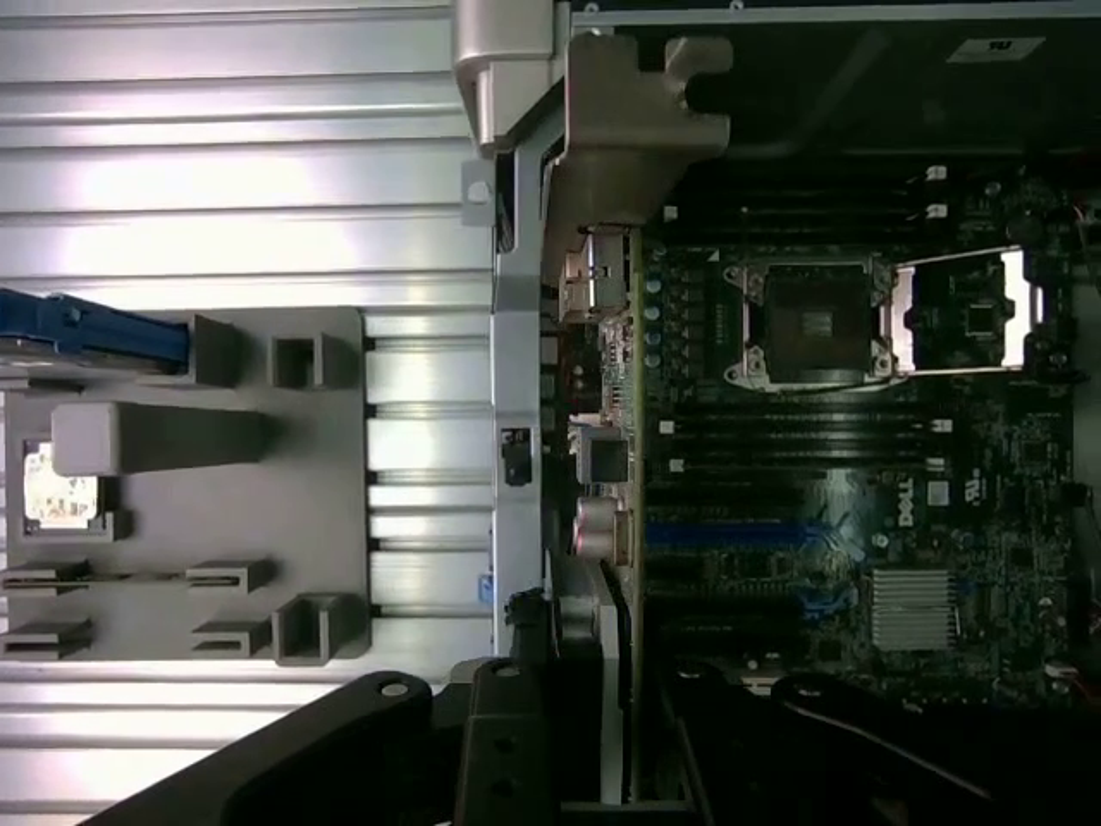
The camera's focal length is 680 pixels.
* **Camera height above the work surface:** 398 millimeters
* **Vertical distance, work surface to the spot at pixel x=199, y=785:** 323 millimeters
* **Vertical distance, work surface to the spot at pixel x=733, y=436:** 20 millimeters
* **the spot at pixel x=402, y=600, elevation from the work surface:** 0 millimeters
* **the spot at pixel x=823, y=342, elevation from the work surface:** 20 millimeters
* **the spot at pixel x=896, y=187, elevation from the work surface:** 21 millimeters
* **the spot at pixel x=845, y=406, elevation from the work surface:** 19 millimeters
